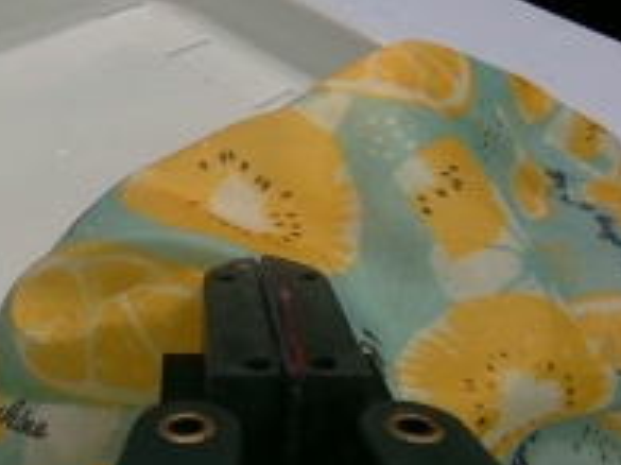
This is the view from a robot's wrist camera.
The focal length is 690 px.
Distance of the point at x=167, y=457 from camera < 2 inches?
1) No 2) Yes
Answer: 1
What's the distance to the point at x=97, y=14 from the camera position?
1) 9.3 inches 2) 5.5 inches 3) 15.6 inches
Answer: 3
Distance between the point at x=52, y=125 and the point at x=97, y=14 please
1) 3.2 inches 2) 1.5 inches 3) 2.2 inches 4) 4.6 inches
Answer: 4
